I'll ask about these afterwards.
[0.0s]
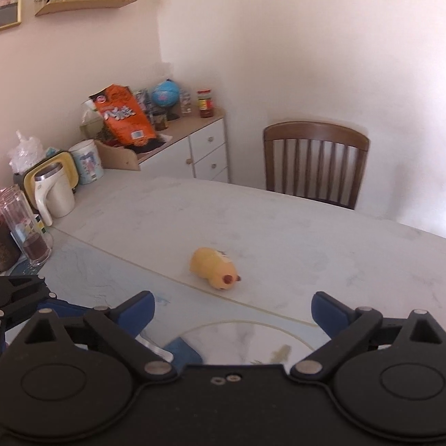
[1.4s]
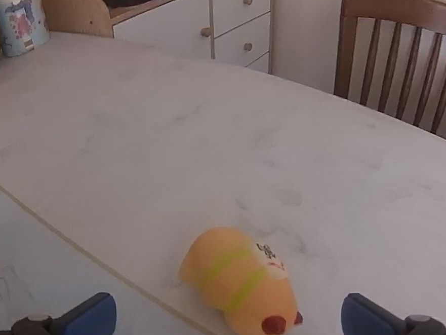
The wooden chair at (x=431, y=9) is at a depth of 69.8cm.
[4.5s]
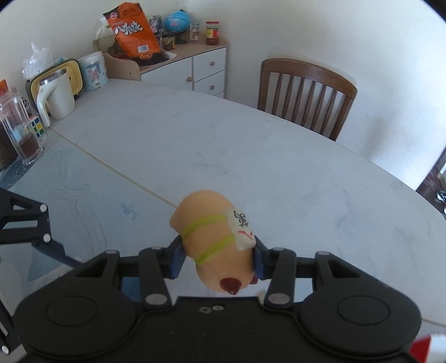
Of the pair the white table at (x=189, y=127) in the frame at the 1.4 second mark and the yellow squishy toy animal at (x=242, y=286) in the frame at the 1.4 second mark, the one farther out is the white table.
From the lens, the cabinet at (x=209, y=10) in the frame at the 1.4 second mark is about 77.0cm away.
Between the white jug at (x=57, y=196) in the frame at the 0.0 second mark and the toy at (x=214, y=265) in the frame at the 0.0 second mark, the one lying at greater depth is the white jug.
